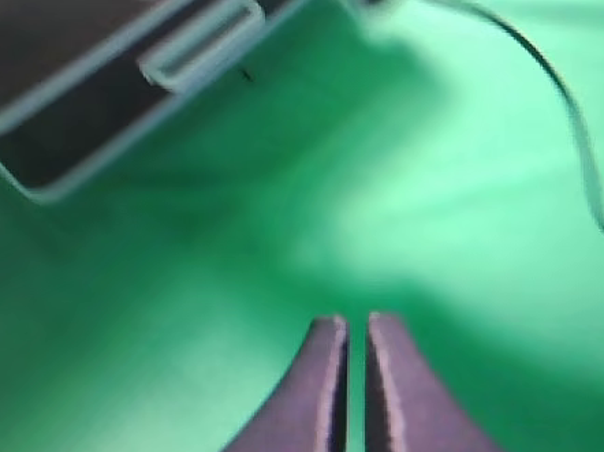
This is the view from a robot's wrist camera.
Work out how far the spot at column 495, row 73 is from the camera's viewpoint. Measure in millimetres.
562 millimetres
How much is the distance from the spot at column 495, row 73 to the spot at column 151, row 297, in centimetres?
33.5 centimetres
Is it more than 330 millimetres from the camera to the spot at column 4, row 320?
yes
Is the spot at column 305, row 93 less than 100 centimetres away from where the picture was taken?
yes
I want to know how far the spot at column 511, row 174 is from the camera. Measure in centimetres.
51.6 centimetres
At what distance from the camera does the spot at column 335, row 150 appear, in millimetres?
539 millimetres
